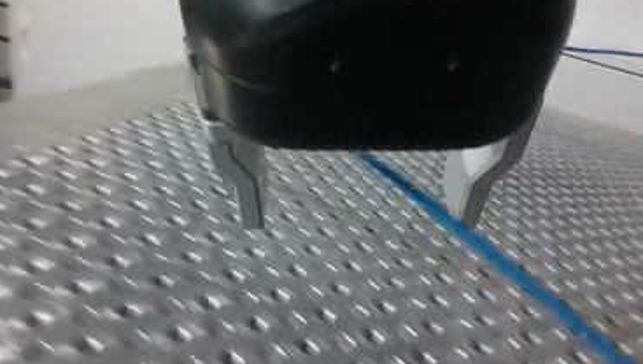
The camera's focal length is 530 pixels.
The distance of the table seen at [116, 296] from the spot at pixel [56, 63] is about 152.1 cm.
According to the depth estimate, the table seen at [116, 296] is 18.9 cm from the camera.
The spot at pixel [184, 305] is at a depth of 19.3 cm.
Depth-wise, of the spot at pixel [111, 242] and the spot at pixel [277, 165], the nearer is the spot at pixel [111, 242].
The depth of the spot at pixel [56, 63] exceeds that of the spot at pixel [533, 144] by 99.9 cm.
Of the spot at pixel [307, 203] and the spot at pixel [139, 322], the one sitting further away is the spot at pixel [307, 203].
